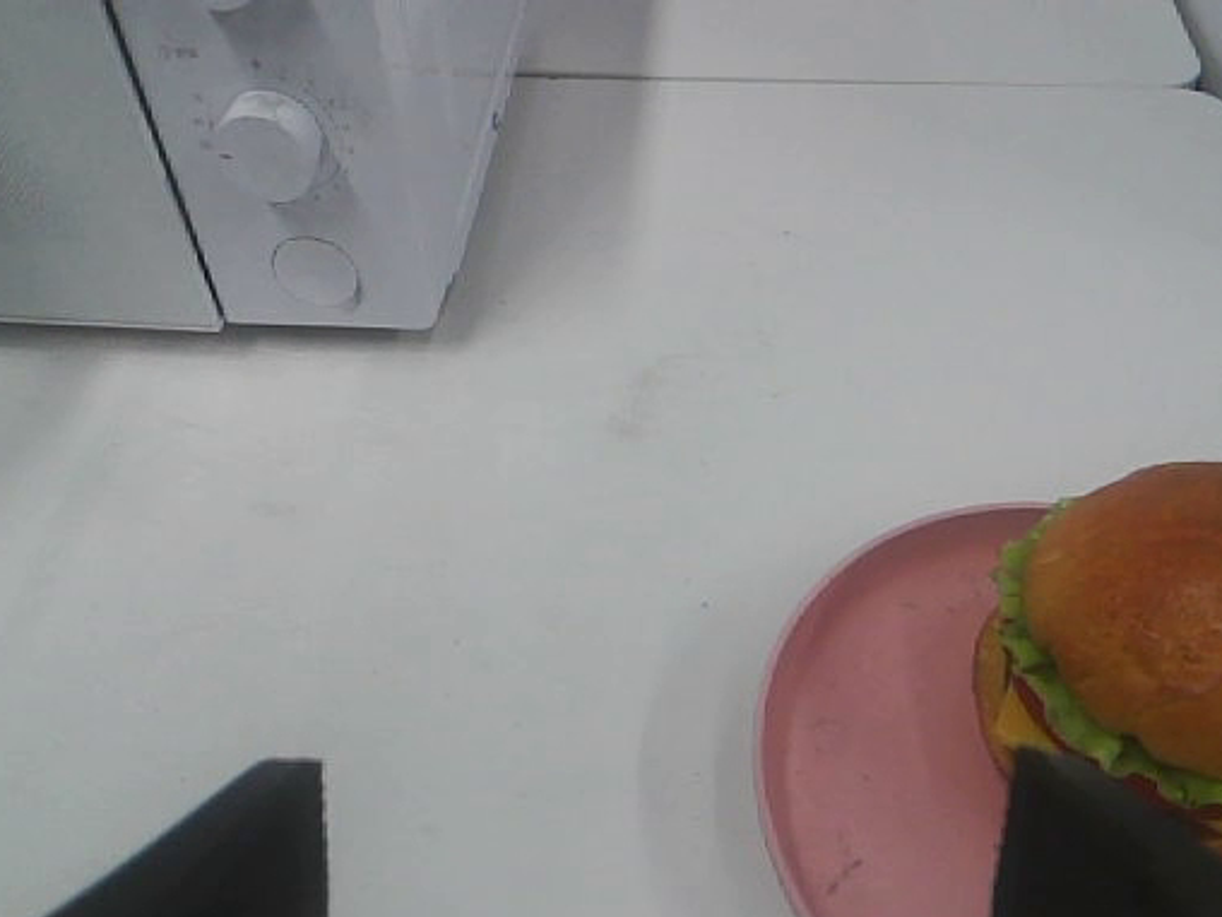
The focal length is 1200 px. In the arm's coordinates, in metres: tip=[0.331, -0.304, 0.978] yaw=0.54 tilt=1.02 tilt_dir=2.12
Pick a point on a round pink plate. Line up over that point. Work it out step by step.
Round pink plate: pixel (879, 795)
Spot straight below the gripper: below the picture
Gap right in the picture ≈ 0.072 m
Gap up in the picture ≈ 0.120 m
Picture right, in the arm's axes = (cos(yaw), sin(yaw)) = (cos(0.54), sin(0.54)) = (0.858, 0.514)
Picture up, in the arm's axes = (-sin(yaw), cos(yaw)) = (-0.514, 0.858)
Move = gap right · picture right + gap up · picture up = 0.072 · (0.858, 0.514) + 0.120 · (-0.514, 0.858) = (0.000, 0.140) m
Goal = tip + move = (0.331, -0.304) + (0.000, 0.140) = (0.331, -0.164) m
Length of the move = √(0.000² + 0.140²) = 0.140 m
Lined up before the move (within 0.02 m)? 0.140 ≥ 0.02, so no
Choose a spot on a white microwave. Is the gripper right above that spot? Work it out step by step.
White microwave: pixel (311, 145)
Spot straight below the gripper: below the picture
Gap right in the picture ≈ -0.124 m
Gap up in the picture ≈ 0.336 m
Picture right, in the arm's axes = (cos(yaw), sin(yaw)) = (cos(0.54), sin(0.54)) = (0.858, 0.514)
Picture up, in the arm's axes = (-sin(yaw), cos(yaw)) = (-0.514, 0.858)
Move = gap right · picture right + gap up · picture up = -0.124 · (0.858, 0.514) + 0.336 · (-0.514, 0.858) = (-0.279, 0.225) m
Goal = tip + move = (0.331, -0.304) + (-0.279, 0.225) = (0.052, -0.079) m
Length of the move = √((-0.279)² + 0.225²) = 0.358 m
Lined up (within 0.02 m)? 0.358 ≥ 0.02, so no
